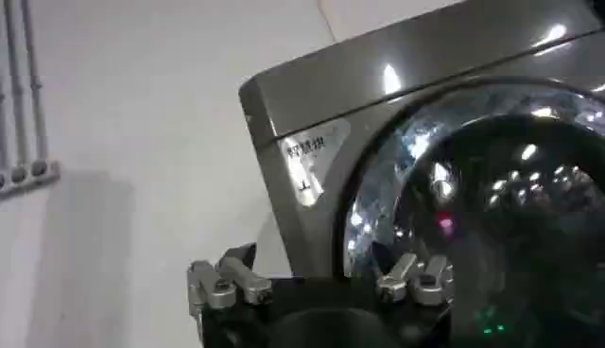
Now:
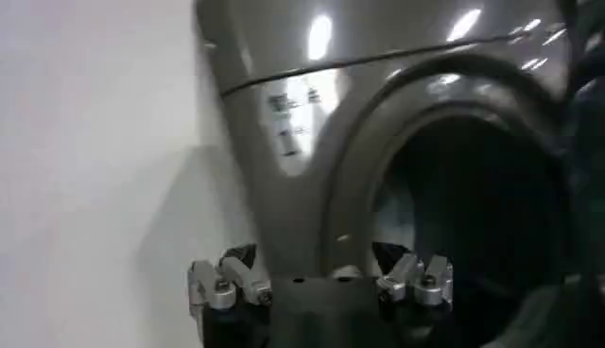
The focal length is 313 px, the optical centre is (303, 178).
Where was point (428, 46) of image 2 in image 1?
[427, 83]
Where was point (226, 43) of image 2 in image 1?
[260, 113]
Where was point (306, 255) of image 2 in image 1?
[322, 268]
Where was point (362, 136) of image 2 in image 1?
[365, 168]
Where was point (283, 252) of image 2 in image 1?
[304, 266]
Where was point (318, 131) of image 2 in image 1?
[327, 169]
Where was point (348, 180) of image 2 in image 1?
[354, 205]
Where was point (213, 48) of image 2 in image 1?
[250, 119]
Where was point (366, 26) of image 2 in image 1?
[365, 79]
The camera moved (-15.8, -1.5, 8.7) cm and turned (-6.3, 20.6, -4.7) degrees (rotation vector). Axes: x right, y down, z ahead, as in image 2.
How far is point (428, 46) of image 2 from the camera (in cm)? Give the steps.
Same point in image 1: (427, 83)
Lens distortion: small
With the camera's turn undone = (427, 83) rotated by (6.3, -20.6, 4.7) degrees = (319, 58)
Shift in x = 319 - 428 = -109 px
Pixels from centre = 319 - 303 = 16 px
Depth = (focal length * move right - pixels from centre * move ahead) / shift = (313 * (-15.8) - 16 * 8.7) / (-109) = (-4945.4 - 139.2) / (-109) = -5084.6 / (-109) = 46.6 cm
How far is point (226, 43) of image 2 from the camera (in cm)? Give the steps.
Same point in image 1: (260, 113)
Lens distortion: small
With the camera's turn undone = (260, 113) rotated by (6.3, -20.6, 4.7) degrees = (138, 56)
Shift in x = 138 - 226 = -88 px
Pixels from centre = 138 - 303 = -165 px
Depth = (focal length * move right - pixels from centre * move ahead) / shift = (313 * (-15.8) - (-165) * 8.7) / (-88) = (-4945.4 - (-1435.5)) / (-88) = -3509.9 / (-88) = 39.9 cm
